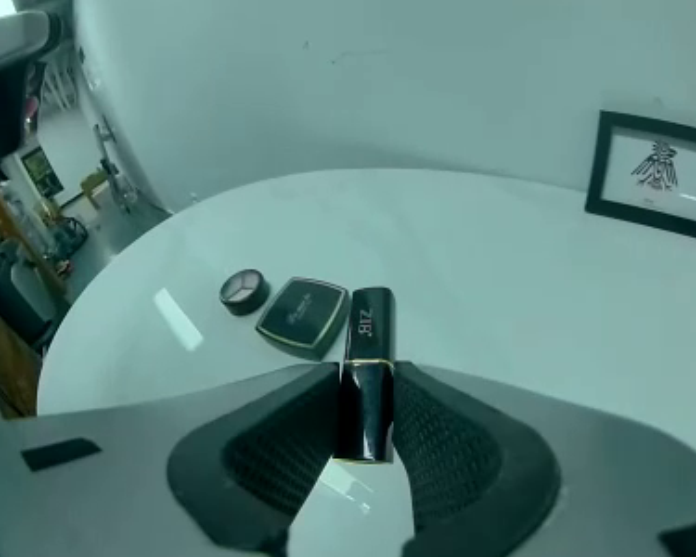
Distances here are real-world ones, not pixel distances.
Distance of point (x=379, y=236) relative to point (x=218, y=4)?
64.8 cm
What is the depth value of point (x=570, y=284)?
20.6 cm
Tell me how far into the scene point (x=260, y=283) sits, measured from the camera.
27.8 cm
